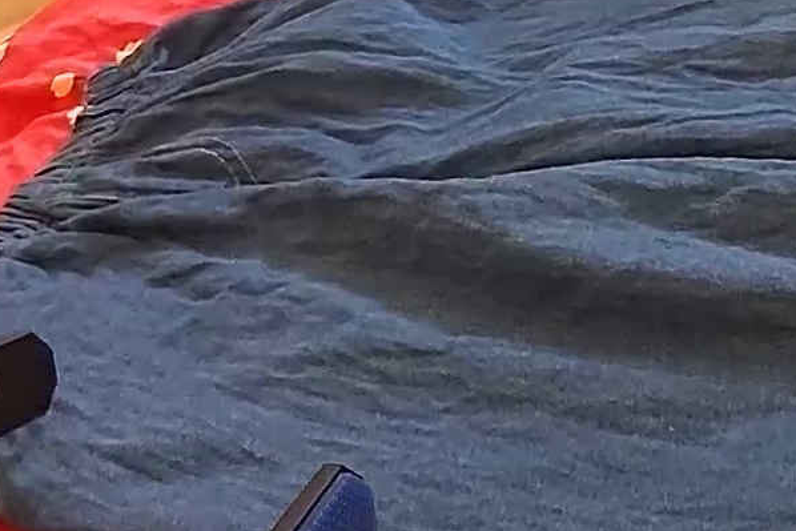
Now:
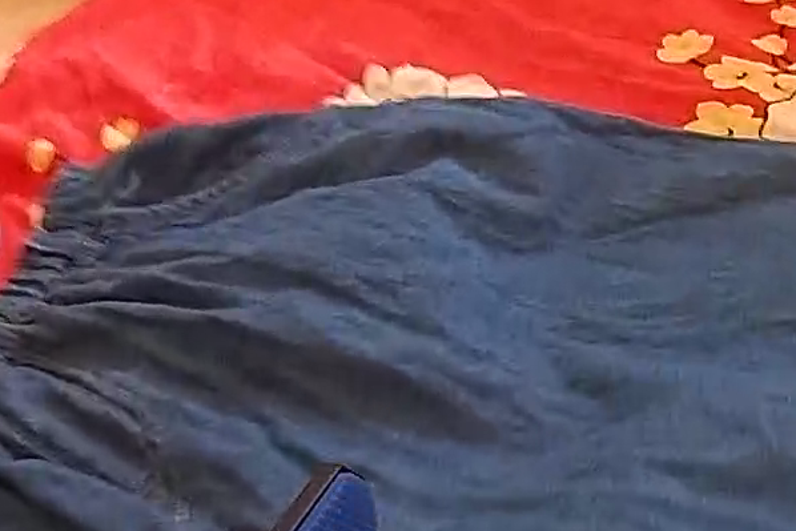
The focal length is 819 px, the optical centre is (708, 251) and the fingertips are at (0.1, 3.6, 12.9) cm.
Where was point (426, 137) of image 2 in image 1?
out of view
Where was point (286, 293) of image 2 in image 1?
[313, 51]
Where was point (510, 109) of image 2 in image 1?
out of view
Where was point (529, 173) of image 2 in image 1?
out of view
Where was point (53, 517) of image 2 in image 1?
[152, 227]
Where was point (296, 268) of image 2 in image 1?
[317, 38]
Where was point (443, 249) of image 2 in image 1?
[411, 18]
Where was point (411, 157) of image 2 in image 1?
out of view
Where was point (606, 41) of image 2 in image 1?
out of view
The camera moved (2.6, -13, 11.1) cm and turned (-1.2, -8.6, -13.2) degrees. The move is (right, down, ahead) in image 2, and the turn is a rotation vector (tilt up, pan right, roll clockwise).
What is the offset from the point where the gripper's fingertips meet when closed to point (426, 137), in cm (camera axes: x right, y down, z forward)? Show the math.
Same point in image 1: out of view, so can't triangulate
Estimated depth ≈ 25.3 cm
Right of the camera ≈ -9.1 cm
Down from the camera ≈ -3.7 cm
Offset = (right, down, depth) − fingertips = (-9.1, -3.7, 25.3) − (0.1, 3.6, 12.9) = (-9.2, -7.3, 12.4) cm
Between the fingers? no
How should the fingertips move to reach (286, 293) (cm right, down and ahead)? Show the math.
Same point in image 1: (313, 51)
Lens distortion: too large to triangulate
Estimated depth ≈ 20.7 cm
Right of the camera ≈ -11.8 cm
Down from the camera ≈ 1.2 cm
Offset = (right, down, depth) − fingertips = (-11.8, 1.2, 20.7) − (0.1, 3.6, 12.9) = (-11.9, -2.4, 7.8) cm
Between the fingers? no
